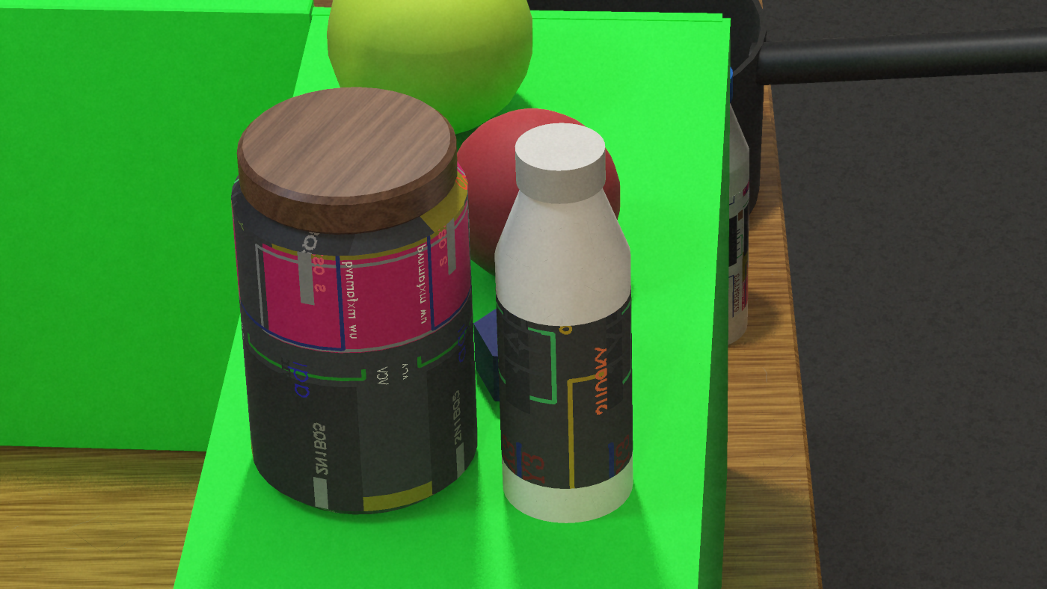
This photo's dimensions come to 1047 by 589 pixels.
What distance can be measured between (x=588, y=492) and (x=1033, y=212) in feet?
6.153

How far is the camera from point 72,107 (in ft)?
5.362

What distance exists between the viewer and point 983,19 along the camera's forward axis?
3384 millimetres

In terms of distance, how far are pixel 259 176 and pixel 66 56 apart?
0.401 m

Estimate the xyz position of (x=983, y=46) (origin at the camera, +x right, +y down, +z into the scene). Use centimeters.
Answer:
(22.4, -12.1, 181.0)

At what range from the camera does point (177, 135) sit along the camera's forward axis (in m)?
1.638

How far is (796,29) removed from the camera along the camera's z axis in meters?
3.377

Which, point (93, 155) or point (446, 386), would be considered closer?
point (446, 386)

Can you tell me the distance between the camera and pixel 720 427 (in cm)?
156.0

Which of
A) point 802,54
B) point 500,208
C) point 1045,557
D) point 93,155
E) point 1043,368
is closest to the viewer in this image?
point 500,208

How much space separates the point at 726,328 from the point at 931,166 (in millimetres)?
1570

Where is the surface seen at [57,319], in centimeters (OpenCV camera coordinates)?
(-21.3, 1.1, 170.0)

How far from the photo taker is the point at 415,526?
129.6 cm

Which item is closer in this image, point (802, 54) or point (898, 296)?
point (802, 54)

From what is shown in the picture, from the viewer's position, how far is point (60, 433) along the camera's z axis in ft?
5.696

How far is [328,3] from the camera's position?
208.8 cm

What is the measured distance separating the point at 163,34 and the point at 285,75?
56 millimetres
